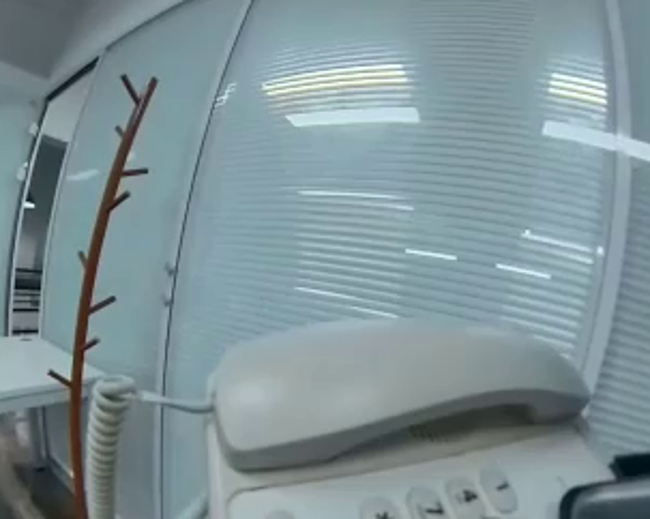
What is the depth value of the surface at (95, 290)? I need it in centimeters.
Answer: 117.1
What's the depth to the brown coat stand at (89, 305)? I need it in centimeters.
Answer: 79.3
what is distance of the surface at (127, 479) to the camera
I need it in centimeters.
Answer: 94.6
